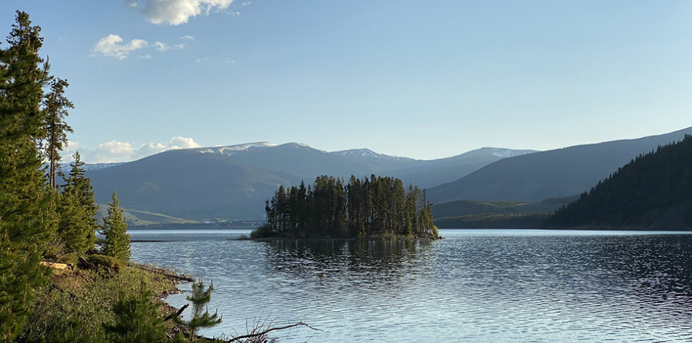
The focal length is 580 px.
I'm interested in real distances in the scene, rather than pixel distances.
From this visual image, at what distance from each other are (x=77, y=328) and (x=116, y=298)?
20812mm

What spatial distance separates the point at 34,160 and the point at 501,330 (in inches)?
1168

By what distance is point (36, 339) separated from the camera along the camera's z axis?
22.4m

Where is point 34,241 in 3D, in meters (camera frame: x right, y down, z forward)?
(-12.51, 2.82, 23.42)

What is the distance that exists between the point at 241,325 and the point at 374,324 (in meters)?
9.30

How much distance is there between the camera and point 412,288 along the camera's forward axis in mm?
61156

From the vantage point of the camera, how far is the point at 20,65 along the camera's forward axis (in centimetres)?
2477

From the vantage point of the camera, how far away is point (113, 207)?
199 feet

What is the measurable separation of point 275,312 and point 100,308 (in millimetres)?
15906

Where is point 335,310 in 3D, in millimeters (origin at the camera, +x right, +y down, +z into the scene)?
(-862, 11203, 46906)

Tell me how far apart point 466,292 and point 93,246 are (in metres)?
40.4

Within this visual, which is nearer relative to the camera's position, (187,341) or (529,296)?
(187,341)

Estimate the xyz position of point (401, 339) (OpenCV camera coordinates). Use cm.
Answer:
(343, 1052, 3644)

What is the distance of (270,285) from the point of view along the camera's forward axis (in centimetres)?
6412

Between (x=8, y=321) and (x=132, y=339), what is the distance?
4189 millimetres

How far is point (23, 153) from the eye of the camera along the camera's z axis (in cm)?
2731

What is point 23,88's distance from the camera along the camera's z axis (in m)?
24.5

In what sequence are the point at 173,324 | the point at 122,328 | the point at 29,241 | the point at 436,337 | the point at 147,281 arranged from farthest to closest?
1. the point at 147,281
2. the point at 436,337
3. the point at 173,324
4. the point at 29,241
5. the point at 122,328

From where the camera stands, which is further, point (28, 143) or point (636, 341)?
point (636, 341)

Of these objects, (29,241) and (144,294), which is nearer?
(144,294)

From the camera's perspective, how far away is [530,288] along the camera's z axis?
60594mm

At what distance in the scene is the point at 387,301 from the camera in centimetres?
5191

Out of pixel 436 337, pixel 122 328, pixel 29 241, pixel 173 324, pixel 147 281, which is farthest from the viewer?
pixel 147 281
